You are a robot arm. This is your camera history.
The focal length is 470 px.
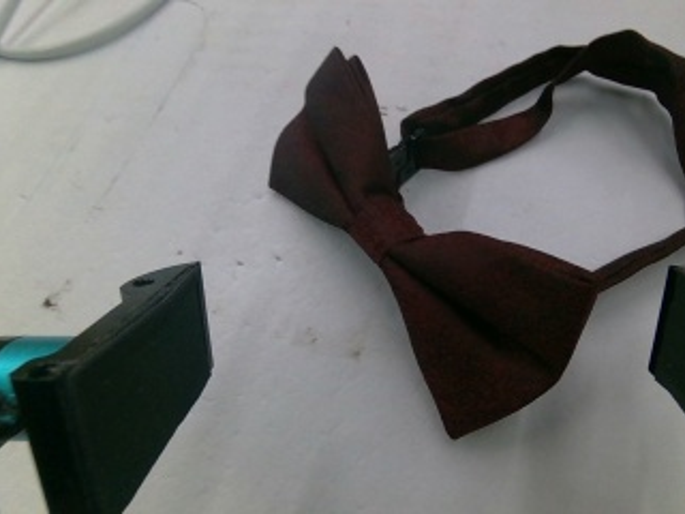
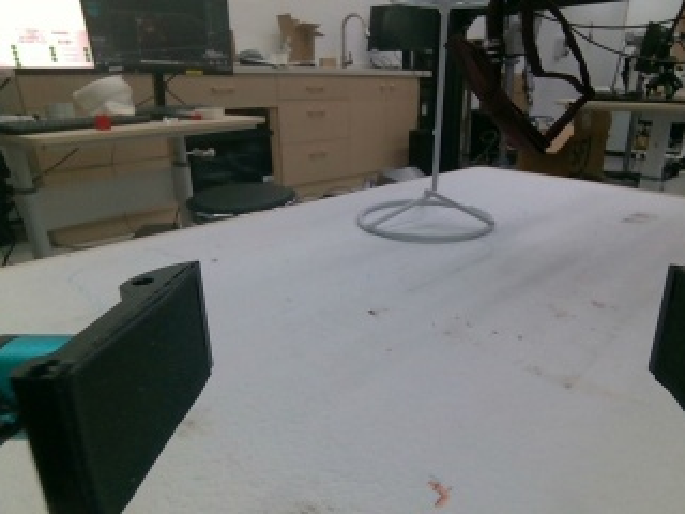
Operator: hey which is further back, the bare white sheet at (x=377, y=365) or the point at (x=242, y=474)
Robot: The bare white sheet at (x=377, y=365)
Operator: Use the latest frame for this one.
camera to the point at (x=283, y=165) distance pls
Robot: About 295 cm
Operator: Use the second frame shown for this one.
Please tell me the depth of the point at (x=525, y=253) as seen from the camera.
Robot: About 38 cm
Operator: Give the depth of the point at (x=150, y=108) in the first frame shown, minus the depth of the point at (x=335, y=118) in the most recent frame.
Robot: -284 cm
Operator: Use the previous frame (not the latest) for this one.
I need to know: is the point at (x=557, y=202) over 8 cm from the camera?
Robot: Yes
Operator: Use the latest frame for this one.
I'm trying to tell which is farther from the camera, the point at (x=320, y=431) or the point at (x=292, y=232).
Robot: The point at (x=292, y=232)
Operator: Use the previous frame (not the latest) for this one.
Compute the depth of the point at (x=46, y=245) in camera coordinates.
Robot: About 20 cm
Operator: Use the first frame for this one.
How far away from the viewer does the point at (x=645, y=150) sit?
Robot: About 16 cm
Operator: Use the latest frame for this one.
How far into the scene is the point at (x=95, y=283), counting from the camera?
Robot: About 35 cm
